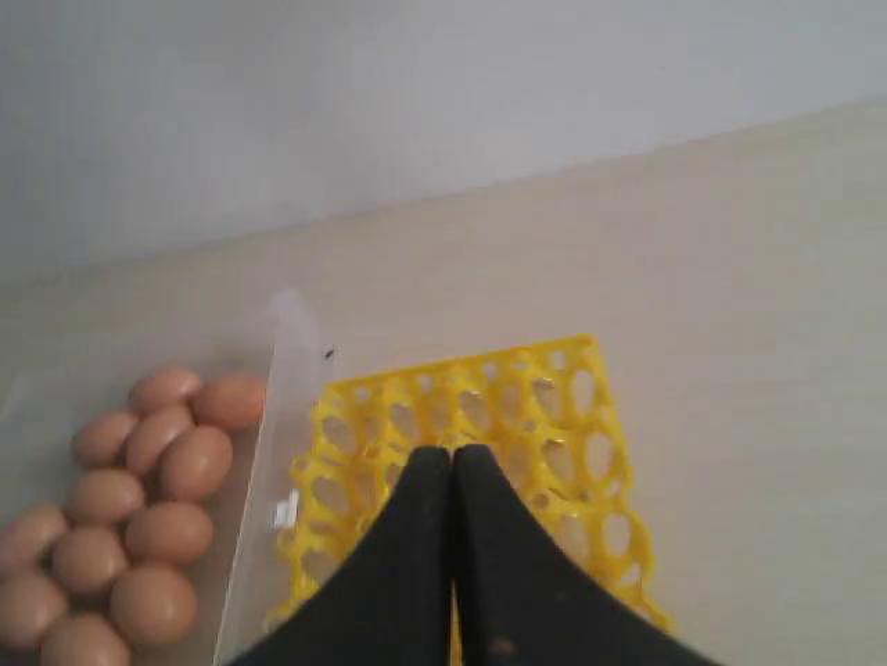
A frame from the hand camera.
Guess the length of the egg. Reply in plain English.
The physical length of the egg comes to roughly 49 mm.
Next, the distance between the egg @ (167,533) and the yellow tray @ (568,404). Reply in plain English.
Between the egg and the yellow tray, the distance is 255 mm.
